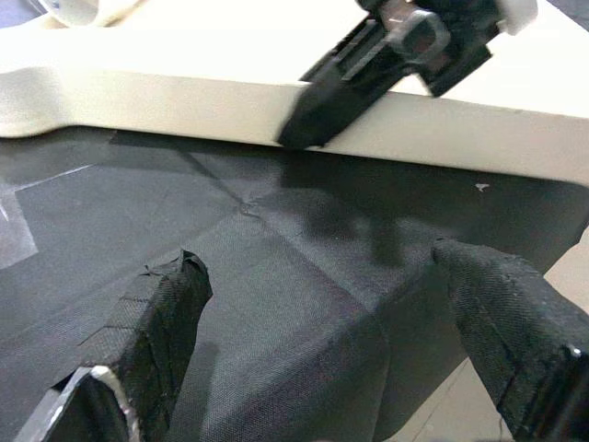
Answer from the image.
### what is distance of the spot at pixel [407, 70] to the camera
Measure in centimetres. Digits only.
14.2

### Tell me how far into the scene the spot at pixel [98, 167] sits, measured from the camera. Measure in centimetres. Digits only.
20.3

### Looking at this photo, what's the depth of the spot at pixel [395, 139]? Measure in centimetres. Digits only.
19.2

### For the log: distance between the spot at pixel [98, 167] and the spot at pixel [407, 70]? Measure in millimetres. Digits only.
166

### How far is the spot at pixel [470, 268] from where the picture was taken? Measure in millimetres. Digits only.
87

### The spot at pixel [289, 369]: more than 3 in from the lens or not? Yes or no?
yes

